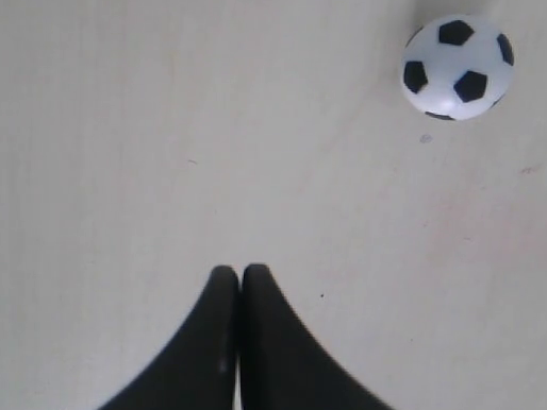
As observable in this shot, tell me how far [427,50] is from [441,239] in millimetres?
105

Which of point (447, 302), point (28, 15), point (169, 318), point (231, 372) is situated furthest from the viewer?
point (447, 302)

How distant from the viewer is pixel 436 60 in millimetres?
165

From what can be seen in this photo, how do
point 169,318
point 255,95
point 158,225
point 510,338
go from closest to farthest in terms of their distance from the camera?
point 255,95 → point 158,225 → point 169,318 → point 510,338

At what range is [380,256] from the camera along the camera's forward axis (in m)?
0.245

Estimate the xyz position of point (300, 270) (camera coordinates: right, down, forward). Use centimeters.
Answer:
(1.2, 3.0, 24.2)

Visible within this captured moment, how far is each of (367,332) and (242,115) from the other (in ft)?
0.443

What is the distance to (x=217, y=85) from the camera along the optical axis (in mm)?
189

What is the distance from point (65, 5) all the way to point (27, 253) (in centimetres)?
10.2

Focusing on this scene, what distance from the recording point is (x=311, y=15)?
0.596 feet

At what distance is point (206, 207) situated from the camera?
0.216 m

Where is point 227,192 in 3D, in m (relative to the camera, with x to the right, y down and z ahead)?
(-0.019, -0.005, 0.214)

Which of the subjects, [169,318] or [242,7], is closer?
[242,7]

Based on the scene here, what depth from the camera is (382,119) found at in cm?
20.8

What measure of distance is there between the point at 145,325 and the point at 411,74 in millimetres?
159

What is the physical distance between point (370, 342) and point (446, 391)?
6.4cm

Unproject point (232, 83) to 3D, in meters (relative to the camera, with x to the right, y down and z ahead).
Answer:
(-0.015, -0.045, 0.190)

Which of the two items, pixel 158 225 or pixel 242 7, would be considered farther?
pixel 158 225

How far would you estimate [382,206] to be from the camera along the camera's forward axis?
23.1 cm

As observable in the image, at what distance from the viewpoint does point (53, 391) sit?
25.5cm

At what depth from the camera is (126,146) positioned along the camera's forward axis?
0.195 meters

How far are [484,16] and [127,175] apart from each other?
146 millimetres

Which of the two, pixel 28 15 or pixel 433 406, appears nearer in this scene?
pixel 28 15
